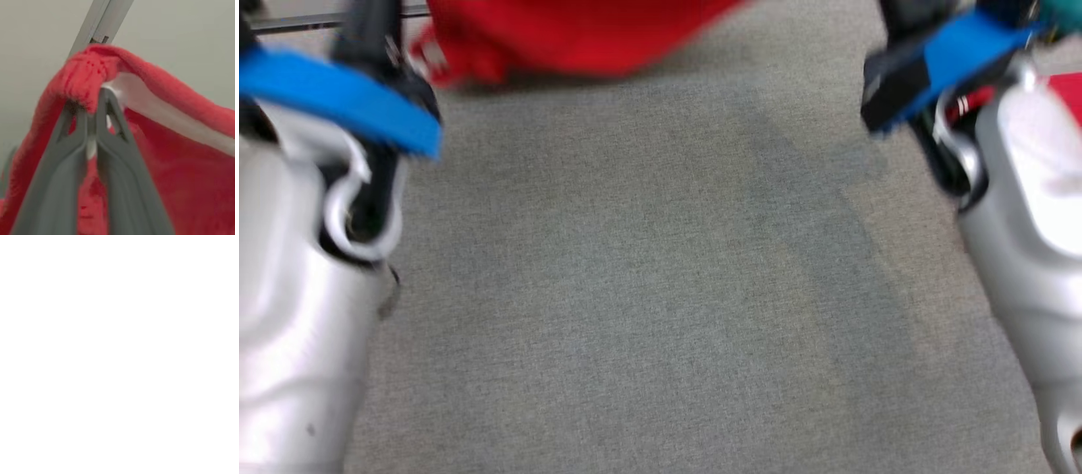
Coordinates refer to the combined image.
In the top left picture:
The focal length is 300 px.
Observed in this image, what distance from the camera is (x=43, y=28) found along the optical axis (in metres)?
0.457

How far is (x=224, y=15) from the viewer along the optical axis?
1.925 feet

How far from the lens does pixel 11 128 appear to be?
1.816 ft

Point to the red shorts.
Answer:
[225, 170]

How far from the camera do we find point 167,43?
1.890 feet

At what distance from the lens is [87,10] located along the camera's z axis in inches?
18.44

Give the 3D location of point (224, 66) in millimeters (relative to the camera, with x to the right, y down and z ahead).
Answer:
(243, -119, 680)

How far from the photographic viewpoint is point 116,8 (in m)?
0.489

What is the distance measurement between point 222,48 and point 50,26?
1.256ft

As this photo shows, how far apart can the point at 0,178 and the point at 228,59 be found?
1.842ft

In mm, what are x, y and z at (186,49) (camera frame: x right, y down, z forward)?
(142, -141, 605)

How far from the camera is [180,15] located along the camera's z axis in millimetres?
546

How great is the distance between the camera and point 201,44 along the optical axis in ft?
2.007
